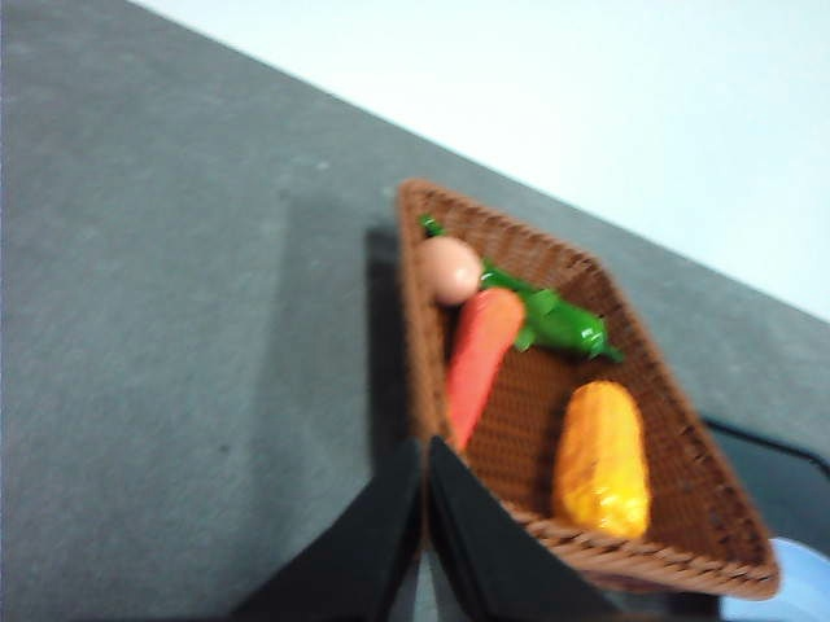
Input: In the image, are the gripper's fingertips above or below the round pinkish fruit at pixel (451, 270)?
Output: In the image, the gripper's fingertips are below the round pinkish fruit at pixel (451, 270).
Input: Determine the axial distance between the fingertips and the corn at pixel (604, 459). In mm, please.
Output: Looks like 148mm.
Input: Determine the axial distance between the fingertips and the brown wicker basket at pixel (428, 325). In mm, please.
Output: Looks like 173mm.
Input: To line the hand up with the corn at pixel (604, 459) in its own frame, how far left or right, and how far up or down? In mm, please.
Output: To line the gripper up with the corn at pixel (604, 459) in its own frame, it should move 90mm right and 103mm down.
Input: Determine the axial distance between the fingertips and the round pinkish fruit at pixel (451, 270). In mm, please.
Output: Looks like 279mm.
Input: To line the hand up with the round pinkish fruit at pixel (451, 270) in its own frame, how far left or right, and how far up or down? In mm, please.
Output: Shift 17mm right and 42mm down.
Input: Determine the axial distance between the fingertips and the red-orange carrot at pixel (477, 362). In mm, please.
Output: Looks like 198mm.
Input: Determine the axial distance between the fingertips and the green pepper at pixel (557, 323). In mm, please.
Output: Looks like 284mm.
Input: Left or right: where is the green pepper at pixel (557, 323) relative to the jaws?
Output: I'm going with right.
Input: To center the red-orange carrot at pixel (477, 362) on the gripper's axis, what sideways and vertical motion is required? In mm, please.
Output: The in-plane displacement from the gripper axis to the red-orange carrot at pixel (477, 362) amounts to 29mm right and 73mm down.
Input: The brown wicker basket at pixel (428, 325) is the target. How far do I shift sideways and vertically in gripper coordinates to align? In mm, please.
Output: It's 1mm right and 41mm down in the gripper's frame.
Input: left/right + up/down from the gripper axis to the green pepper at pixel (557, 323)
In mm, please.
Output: Aligning the claw with the green pepper at pixel (557, 323) in gripper coordinates takes 93mm right and 83mm down.
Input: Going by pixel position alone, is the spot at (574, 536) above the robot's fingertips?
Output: No.
